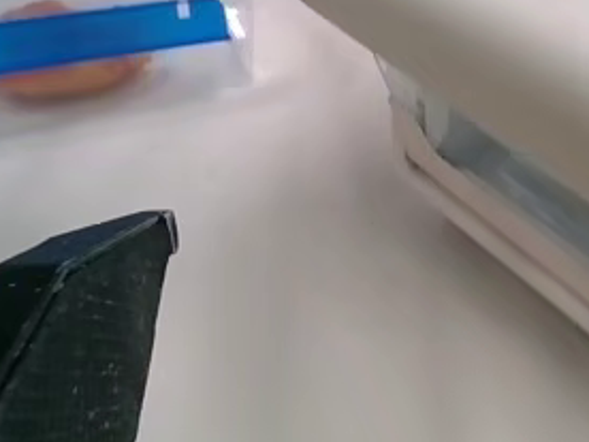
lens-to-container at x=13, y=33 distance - 354 millimeters
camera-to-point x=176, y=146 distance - 374 millimeters
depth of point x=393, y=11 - 125 millimeters
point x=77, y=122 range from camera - 398 millimeters
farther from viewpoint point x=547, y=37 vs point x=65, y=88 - Point x=65, y=88
